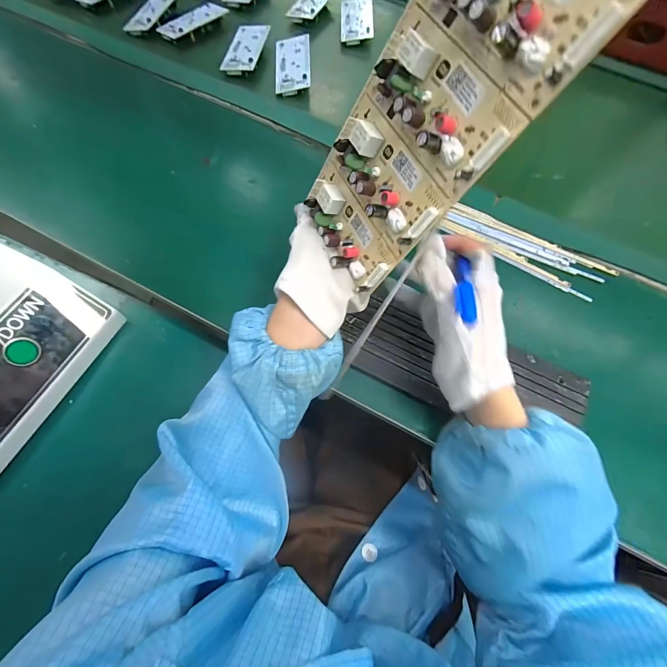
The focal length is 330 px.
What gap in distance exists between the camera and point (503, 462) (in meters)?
0.246

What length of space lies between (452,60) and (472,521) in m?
0.325

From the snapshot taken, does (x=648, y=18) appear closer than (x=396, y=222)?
No

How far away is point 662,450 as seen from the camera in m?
0.361

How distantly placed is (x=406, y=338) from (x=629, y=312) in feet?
0.903

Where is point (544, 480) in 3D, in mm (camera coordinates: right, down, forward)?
(149, 104, 237)

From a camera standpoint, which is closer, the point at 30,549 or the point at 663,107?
the point at 30,549

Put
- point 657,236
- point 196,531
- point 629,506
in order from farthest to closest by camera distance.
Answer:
point 657,236, point 629,506, point 196,531

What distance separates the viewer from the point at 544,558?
0.793ft

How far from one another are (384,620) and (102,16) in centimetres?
97.3

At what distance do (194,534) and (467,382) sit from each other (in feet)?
0.727

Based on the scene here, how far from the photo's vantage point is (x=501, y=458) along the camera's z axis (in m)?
0.248

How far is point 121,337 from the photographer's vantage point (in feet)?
1.395

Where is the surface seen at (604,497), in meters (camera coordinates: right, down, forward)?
(0.198, 0.120, 0.245)

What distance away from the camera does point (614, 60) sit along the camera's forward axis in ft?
1.915

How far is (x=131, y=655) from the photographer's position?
0.169 m

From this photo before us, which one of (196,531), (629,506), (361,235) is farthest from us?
(629,506)

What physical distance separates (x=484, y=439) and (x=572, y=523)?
7.8 cm

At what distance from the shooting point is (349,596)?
0.364 meters

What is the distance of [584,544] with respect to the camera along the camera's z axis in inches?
9.46

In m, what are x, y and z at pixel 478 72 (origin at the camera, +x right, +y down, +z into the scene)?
(0.083, -0.149, 0.191)

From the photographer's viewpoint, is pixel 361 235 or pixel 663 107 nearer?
pixel 361 235
